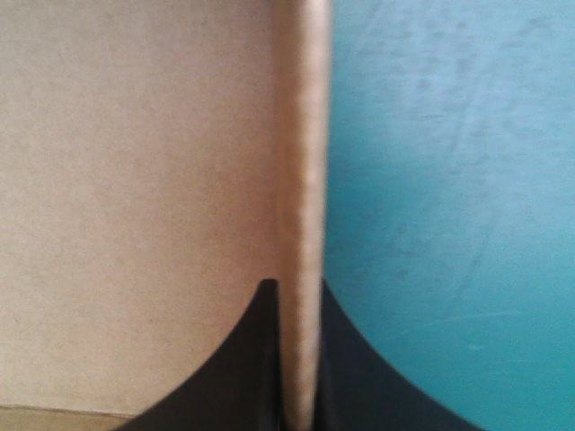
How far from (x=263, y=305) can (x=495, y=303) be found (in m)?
0.106

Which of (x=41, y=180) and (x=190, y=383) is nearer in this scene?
(x=190, y=383)

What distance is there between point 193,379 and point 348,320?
0.036 m

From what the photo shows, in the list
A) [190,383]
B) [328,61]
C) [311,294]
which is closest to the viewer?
[190,383]

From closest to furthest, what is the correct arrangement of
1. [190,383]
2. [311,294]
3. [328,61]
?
1. [190,383]
2. [311,294]
3. [328,61]

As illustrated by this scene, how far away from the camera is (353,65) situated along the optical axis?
0.146m

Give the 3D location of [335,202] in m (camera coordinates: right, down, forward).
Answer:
(0.018, 0.003, 0.159)

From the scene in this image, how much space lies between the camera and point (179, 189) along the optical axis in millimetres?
156

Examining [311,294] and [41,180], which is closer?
[311,294]

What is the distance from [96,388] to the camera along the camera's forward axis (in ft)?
0.608

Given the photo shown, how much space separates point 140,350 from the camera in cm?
17.8

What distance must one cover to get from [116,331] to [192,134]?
0.087 meters

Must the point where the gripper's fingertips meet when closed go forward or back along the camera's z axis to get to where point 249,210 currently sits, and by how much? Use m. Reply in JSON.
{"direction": "forward", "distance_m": 0.034}

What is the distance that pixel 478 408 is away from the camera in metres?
0.177

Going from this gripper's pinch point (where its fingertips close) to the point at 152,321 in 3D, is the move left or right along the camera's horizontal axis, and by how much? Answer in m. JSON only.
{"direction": "left", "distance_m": 0.053}

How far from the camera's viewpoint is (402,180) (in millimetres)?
155

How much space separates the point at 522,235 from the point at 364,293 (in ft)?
0.194

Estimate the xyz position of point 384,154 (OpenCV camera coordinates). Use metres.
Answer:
(0.034, -0.014, 0.153)

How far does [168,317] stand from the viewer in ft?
0.564

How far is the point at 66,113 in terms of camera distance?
15.3 cm

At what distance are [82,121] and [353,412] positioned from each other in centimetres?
13.2

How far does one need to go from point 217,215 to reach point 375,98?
2.66 inches

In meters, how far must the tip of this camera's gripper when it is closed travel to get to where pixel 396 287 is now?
0.059

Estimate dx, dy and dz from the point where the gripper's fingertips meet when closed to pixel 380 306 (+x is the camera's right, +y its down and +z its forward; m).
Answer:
(0.034, 0.010, 0.047)

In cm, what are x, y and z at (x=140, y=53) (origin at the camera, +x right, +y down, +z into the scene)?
(-4.7, -4.5, 14.4)

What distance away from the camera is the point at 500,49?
142 millimetres

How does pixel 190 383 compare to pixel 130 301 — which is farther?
pixel 130 301
